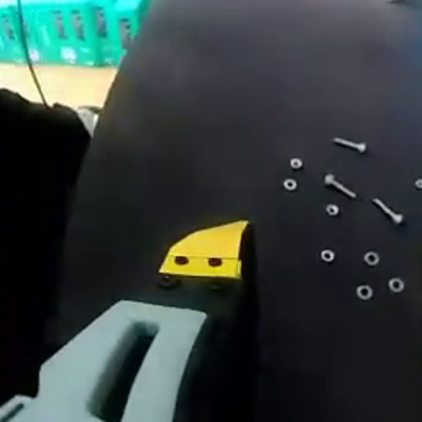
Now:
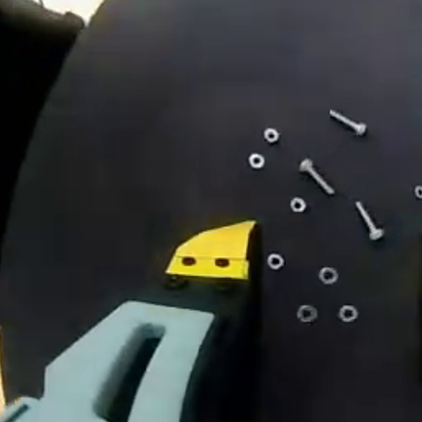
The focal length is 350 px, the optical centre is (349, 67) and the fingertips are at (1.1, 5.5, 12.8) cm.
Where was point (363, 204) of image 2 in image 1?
[380, 199]
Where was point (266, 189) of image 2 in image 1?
[303, 204]
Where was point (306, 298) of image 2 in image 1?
[357, 280]
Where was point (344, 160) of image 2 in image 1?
[355, 171]
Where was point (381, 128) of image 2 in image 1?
[376, 145]
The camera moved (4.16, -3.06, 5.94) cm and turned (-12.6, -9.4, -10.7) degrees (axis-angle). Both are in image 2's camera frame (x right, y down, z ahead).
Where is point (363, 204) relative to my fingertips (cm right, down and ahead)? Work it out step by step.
Same point in image 1: (380, 199)
Lens distortion: small
Corrected for the turn = (380, 199) rotated by (12.6, 9.4, 10.7) degrees = (418, 127)
Disparity in y = 127 - 204 = -77 px
Pixels from centre = 127 - 67 = 60 px
Depth = (focal length × move down - pixels from centre × move ahead) / disparity = (350 × (-3.06) - 60 × 5.94) / (-77) = (-1071 - 356.4) / (-77) = -1427.4 / (-77) = 18.5 cm
Right of the camera ≈ 0.8 cm
Down from the camera ≈ 7.7 cm
Offset = (right, down, depth) - fingertips = (0.8, 7.7, 18.5) - (1.1, 5.5, 12.8) = (-0.3, 2.2, 5.7) cm
Between the fingers? no
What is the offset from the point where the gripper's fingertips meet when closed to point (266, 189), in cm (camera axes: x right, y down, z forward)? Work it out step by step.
Same point in image 1: (303, 204)
Lens distortion: significant, but it mostly cancels in the depth
Corrected for the turn = (303, 204) rotated by (12.6, 9.4, 10.7) degrees = (345, 115)
Disparity in x = 345 - 266 = 79 px
Pixels from centre = 345 - 349 = -4 px
Depth = (focal length × move right - pixels from centre × move ahead) / disparity = (350 × 4.16 - (-4) × 5.94) / 79 = (1456 - (-23.76)) / 79 = 1479.76 / 79 = 18.7 cm
Right of the camera ≈ -4.7 cm
Down from the camera ≈ 7.0 cm
Offset = (right, down, depth) - fingertips = (-4.7, 7.0, 18.7) - (1.1, 5.5, 12.8) = (-5.8, 1.5, 5.9) cm
Between the fingers? no
